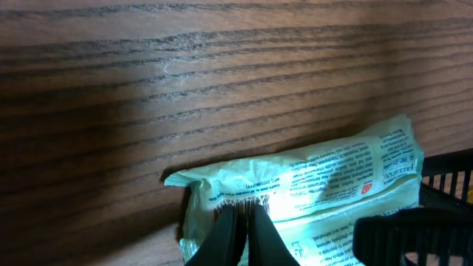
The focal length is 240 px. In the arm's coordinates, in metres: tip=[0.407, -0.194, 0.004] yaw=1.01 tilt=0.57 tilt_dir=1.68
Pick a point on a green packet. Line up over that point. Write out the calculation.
Green packet: pixel (332, 182)
Spot straight below the gripper: (235, 218)
Error right in the image ≈ 0.042 m
Error up in the image ≈ 0.012 m
Image right, in the arm's axes = (cos(yaw), sin(yaw)) = (cos(1.01), sin(1.01)) = (0.532, 0.847)
Image up, in the arm's axes = (-sin(yaw), cos(yaw)) = (-0.847, 0.532)
Move = error right × image right + error up × image up = 0.042 × (0.532, 0.847) + 0.012 × (-0.847, 0.532) = (0.012, 0.042) m
New position = tip + move = (0.407, -0.194) + (0.012, 0.042) = (0.419, -0.152) m
Distance to move = √(0.012² + 0.042²) = 0.044 m
Lined up before the move (within 0.02 m)? 0.044 ≥ 0.02, so no
